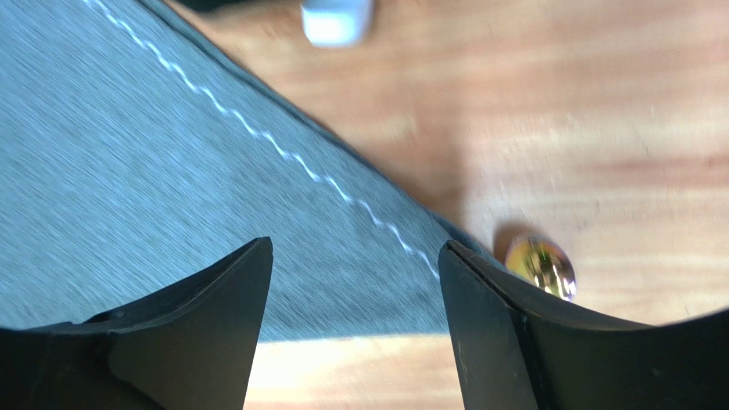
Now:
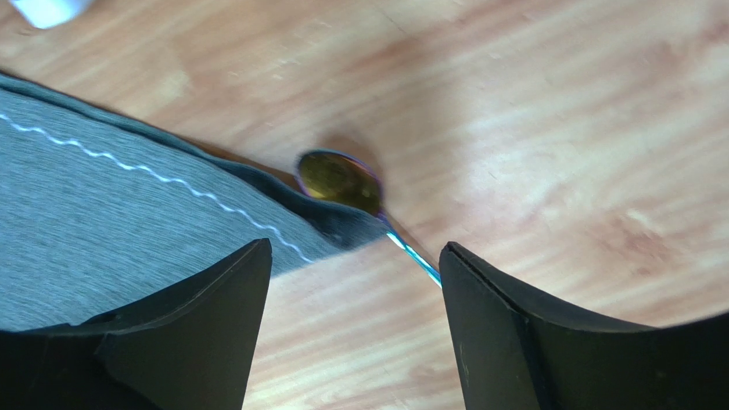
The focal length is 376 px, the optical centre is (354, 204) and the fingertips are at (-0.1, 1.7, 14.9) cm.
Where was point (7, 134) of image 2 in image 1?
[204, 110]
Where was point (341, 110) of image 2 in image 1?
[557, 202]
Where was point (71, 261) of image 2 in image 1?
[208, 248]
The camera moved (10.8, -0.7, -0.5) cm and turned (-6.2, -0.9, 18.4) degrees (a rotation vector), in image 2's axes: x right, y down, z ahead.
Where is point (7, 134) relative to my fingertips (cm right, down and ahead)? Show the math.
In image 1: (204, 110)
Lens distortion: small
Corrected for the turn = (204, 110) rotated by (6.2, 0.9, -18.4) degrees = (178, 120)
Shift in x = 178 − 7 = 171 px
Pixels from centre = 178 − 354 = -176 px
Depth = (focal length × move right − pixels from centre × move ahead) ÷ shift = (376 × 10.8 − (-176) × (-0.5)) ÷ 171 = (4060.8 − 88) ÷ 171 = 3972.8 ÷ 171 = 23.2 cm
Right of the camera ≈ -21.7 cm
Down from the camera ≈ -4.4 cm
From the fingertips = (right, down, depth) − fingertips = (-21.7, -4.4, 23.2) − (-0.1, 1.7, 14.9) = (-21.6, -6.1, 8.3) cm
Between the fingers? no
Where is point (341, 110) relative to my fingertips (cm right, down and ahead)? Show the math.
In image 1: (557, 202)
Lens distortion: small
Corrected for the turn = (557, 202) rotated by (6.2, 0.9, -18.4) degrees = (550, 95)
Shift in x = 550 − 341 = 209 px
Pixels from centre = 550 − 354 = 196 px
Depth = (focal length × move right − pixels from centre × move ahead) ÷ shift = (376 × 10.8 − 196 × (-0.5)) ÷ 209 = (4060.8 − (-98)) ÷ 209 = 4158.8 ÷ 209 = 19.9 cm
Right of the camera = (x − centre x) × depth ÷ focal length = (341 − 354) × 19.9 ÷ 376 = -0.7 cm
Down from the camera = (y − centre y) × depth ÷ focal length = (110 − 204) × 19.9 ÷ 376 = -5.0 cm
From the fingertips = (right, down, depth) − fingertips = (-0.7, -5.0, 19.9) − (-0.1, 1.7, 14.9) = (-0.6, -6.7, 5.0) cm
Between the fingers? no
